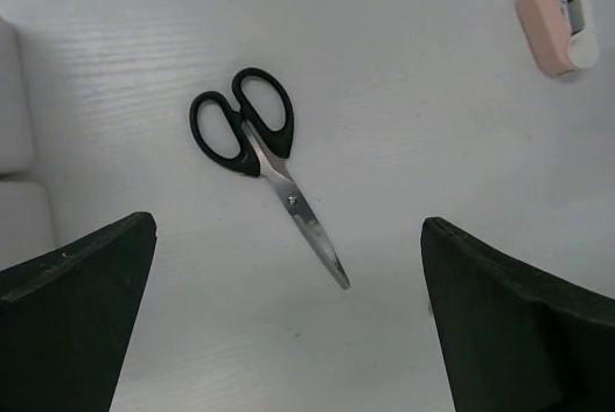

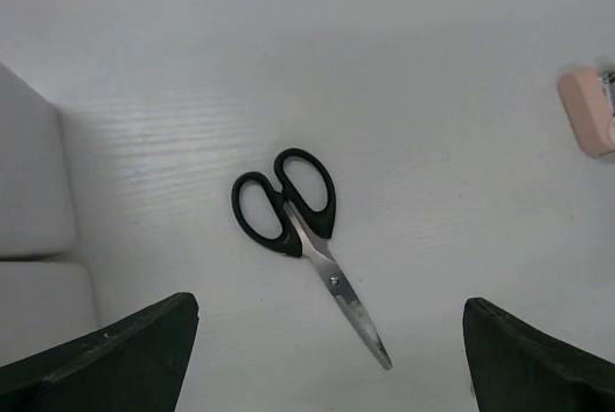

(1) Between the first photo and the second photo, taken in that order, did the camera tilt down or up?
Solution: up
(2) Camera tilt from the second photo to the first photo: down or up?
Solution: down
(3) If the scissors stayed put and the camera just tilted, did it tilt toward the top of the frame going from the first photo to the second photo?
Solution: yes
